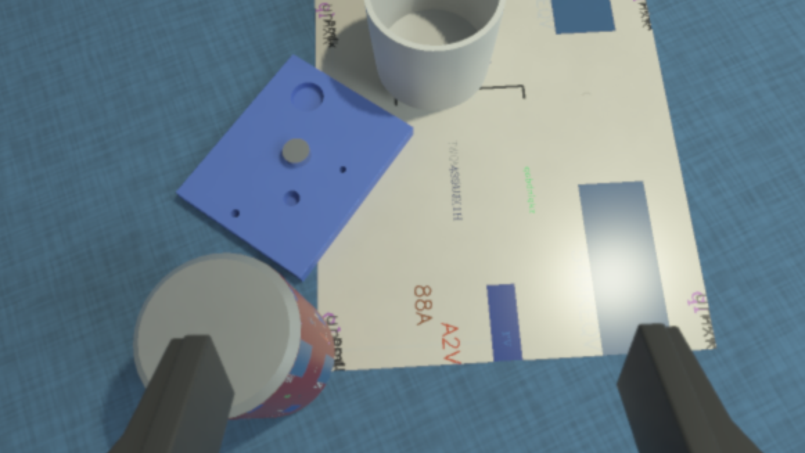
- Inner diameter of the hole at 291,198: 1.1 centimetres
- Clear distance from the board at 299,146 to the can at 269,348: 1.2 centimetres
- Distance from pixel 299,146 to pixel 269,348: 17.0 centimetres
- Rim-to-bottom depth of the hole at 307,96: 0.6 centimetres
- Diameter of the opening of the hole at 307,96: 2.3 centimetres
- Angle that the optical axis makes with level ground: 72 deg
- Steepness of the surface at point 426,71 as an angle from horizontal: 88 deg
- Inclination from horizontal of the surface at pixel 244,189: 0 deg
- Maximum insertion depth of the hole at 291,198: 0.8 centimetres
